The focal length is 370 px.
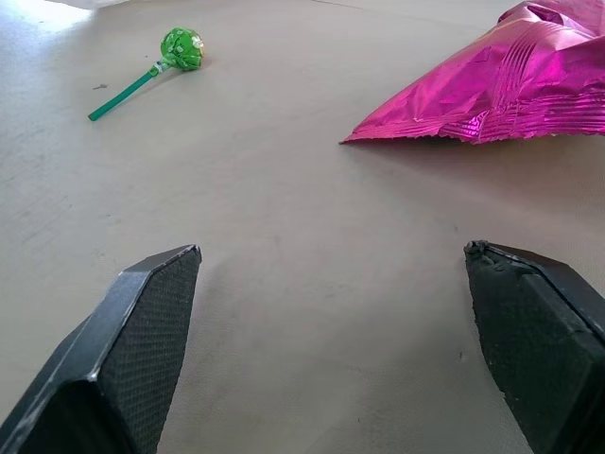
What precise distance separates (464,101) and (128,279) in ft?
0.428

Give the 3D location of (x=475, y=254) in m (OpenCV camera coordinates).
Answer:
(0.046, 0.007, 0.096)

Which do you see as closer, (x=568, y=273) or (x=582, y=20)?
(x=568, y=273)

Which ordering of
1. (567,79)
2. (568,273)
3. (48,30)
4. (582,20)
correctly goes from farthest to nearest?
(48,30) > (582,20) > (567,79) > (568,273)

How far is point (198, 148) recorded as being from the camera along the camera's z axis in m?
0.165

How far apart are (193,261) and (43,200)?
3.53 inches

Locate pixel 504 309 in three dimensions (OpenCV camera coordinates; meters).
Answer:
(0.044, 0.018, 0.079)

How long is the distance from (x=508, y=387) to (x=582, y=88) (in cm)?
9.5

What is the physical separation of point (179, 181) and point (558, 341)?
132 millimetres

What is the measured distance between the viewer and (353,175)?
0.468 feet

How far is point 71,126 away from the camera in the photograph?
0.190 m

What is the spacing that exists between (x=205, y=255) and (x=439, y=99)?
0.347ft

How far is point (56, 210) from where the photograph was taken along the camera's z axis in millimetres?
142

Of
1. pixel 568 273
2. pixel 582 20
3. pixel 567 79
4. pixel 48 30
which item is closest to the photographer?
pixel 568 273

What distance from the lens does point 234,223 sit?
0.129 metres

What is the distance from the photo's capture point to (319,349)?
0.312 ft

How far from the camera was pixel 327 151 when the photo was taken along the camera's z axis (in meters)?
0.155

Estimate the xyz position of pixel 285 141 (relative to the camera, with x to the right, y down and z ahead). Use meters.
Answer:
(-0.005, -0.037, 0.163)

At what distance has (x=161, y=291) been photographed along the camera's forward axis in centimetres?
7.7

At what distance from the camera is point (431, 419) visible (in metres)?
0.081

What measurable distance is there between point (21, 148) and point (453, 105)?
0.646ft

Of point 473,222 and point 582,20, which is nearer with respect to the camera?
point 473,222
